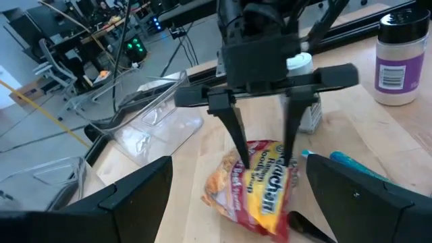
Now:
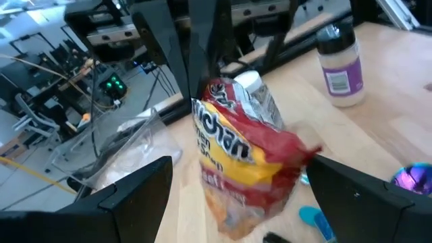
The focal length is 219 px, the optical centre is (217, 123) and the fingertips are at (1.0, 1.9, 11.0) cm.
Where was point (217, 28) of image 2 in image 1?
out of view
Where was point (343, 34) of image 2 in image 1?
[414, 24]
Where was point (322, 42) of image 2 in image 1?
[387, 28]
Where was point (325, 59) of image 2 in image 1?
[384, 49]
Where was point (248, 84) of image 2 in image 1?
[298, 65]
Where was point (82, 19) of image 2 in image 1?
out of view
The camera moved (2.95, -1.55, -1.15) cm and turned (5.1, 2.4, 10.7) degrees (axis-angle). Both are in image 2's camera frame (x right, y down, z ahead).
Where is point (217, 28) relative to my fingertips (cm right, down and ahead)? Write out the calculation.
In image 1: out of view, so can't triangulate
Depth by eye: about 16.7 cm
Right of the camera = (x - centre x) * depth / focal length = (217 - 217) * 16.7 / 219 = 0.0 cm
Down from the camera = (y - centre y) * depth / focal length = (28 - 123) * 16.7 / 219 = -7.2 cm
Offset = (right, down, depth) - fingertips = (0.0, -7.2, 16.7) - (1.0, 1.9, 11.0) = (-1.0, -9.1, 5.7) cm
Between the fingers? no
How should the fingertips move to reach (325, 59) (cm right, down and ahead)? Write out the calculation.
In image 1: (384, 49)
Lens distortion: small
Without the rotation = (384, 49) rotated by (-5.1, -2.4, -10.7) degrees = (352, 45)
Disparity in x = 352 - 325 = 27 px
Pixels from centre = 352 - 217 = 135 px
Depth = (focal length * move right - pixels from centre * move ahead) / disparity = (219 * 2.95 - 135 * (-1.15)) / 27 = (646.05 - (-155.25)) / 27 = 801.3 / 27 = 29.7 cm
Right of the camera = (x - centre x) * depth / focal length = (325 - 217) * 29.7 / 219 = 14.6 cm
Down from the camera = (y - centre y) * depth / focal length = (59 - 123) * 29.7 / 219 = -8.7 cm
Offset = (right, down, depth) - fingertips = (14.6, -8.7, 29.7) - (1.0, 1.9, 11.0) = (13.6, -10.6, 18.7) cm
Between the fingers? no
